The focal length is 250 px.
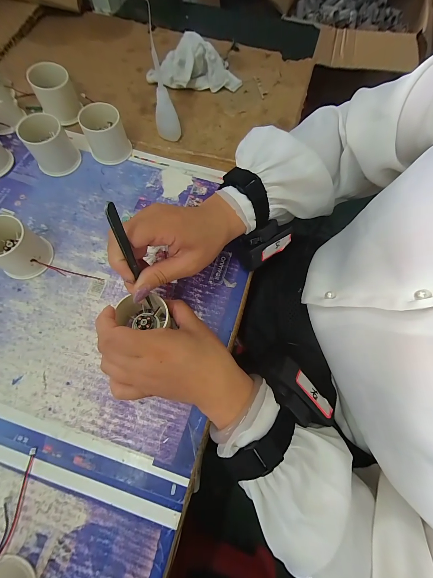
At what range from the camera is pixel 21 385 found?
0.249 m

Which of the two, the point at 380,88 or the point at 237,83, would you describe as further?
the point at 237,83

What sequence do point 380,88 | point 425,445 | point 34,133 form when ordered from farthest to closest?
point 34,133 > point 380,88 > point 425,445

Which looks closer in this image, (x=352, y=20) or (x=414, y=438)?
(x=414, y=438)

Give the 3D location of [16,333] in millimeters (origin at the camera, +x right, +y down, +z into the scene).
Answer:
(-217, 48, 266)

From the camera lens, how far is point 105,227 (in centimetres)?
31.7

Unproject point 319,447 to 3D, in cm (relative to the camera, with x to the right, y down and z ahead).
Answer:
(9.0, 13.8, 21.4)

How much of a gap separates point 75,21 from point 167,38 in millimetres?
177

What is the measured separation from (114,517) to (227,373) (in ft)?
0.525

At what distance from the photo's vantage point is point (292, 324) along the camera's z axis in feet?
1.018

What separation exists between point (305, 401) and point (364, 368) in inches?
2.55

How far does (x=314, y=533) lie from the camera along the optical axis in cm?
19.0

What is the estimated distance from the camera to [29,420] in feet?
0.783

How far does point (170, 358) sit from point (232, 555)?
0.867 metres

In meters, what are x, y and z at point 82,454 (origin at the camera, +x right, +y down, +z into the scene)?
(-0.126, 0.156, 0.231)

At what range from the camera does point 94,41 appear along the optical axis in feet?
1.434

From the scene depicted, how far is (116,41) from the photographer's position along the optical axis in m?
0.445

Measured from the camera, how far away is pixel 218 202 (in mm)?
250

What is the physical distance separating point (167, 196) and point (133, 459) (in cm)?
30.4

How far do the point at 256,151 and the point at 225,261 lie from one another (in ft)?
0.421

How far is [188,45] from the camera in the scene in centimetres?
36.9

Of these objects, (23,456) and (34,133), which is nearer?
(23,456)

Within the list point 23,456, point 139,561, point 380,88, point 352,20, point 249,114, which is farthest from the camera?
point 352,20
